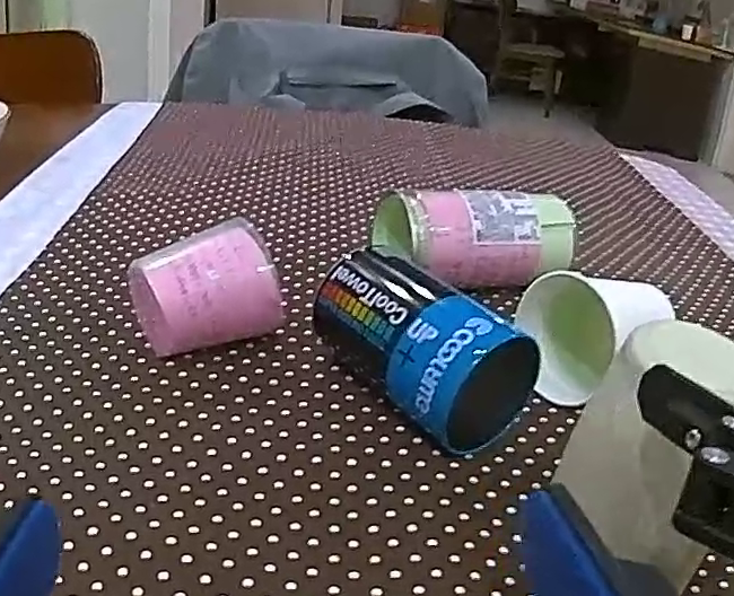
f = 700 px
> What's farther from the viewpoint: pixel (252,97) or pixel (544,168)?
Pixel (252,97).
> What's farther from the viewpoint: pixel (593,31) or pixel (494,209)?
Pixel (593,31).
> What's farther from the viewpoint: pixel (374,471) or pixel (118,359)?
Pixel (118,359).
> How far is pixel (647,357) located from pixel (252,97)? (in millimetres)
933 mm.
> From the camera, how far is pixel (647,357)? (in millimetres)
231 mm.
